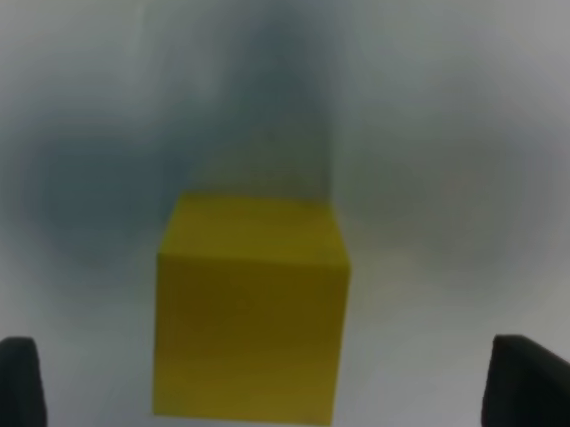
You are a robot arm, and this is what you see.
Prompt: whats the distance gripper tips -> the yellow block @ (x=253, y=270)
Measure in cm. No need to be exact.
Response: 2 cm.

